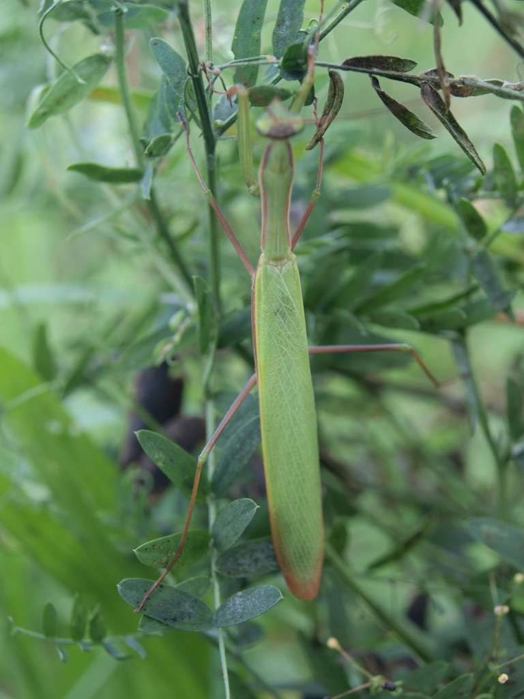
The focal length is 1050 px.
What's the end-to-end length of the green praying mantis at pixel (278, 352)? 8.4 centimetres
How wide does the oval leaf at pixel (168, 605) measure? 0.5 centimetres
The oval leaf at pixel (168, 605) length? 1.4 centimetres
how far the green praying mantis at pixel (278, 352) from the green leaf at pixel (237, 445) 1.6 centimetres
